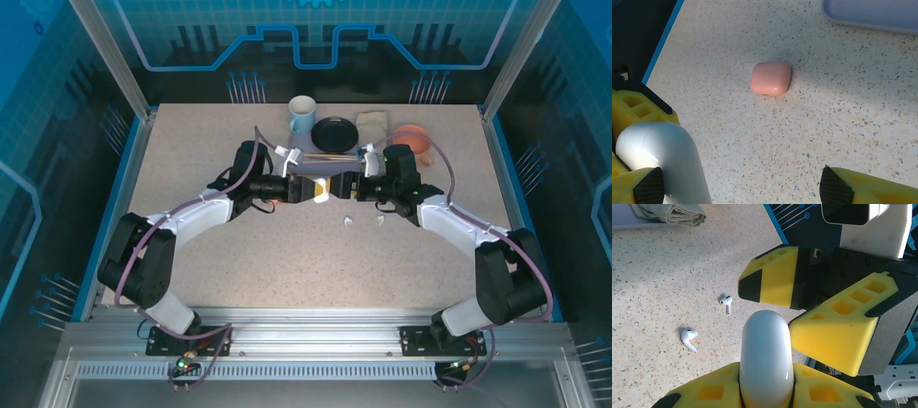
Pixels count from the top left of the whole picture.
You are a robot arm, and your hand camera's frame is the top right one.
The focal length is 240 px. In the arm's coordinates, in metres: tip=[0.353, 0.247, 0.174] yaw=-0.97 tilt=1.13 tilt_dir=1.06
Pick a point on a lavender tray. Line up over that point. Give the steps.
Lavender tray: at (859, 4)
Where the gripper would land: (875, 197)
Offset right in the image ~ 0.036 m (measured in the arm's xy plane; from this camera angle, the point appears left of the landing spot)
Offset up in the image ~ 0.194 m
Image right, in the arm's axes = (cos(yaw), sin(yaw)) = (cos(-0.97), sin(-0.97)) = (0.565, -0.825)
Image up, in the arm's axes = (-sin(yaw), cos(yaw)) = (0.825, 0.565)
Move = offset right * image right + offset up * image up = 0.036 * (0.565, -0.825) + 0.194 * (0.825, 0.565) = (0.180, 0.080) m
New position = tip + move = (0.353, 0.247) + (0.180, 0.080) = (0.533, 0.327) m
Length of the move = sqrt(0.180**2 + 0.080**2) = 0.197 m
Lined up before the move (within 0.02 m)? 0.197 >= 0.02, so no
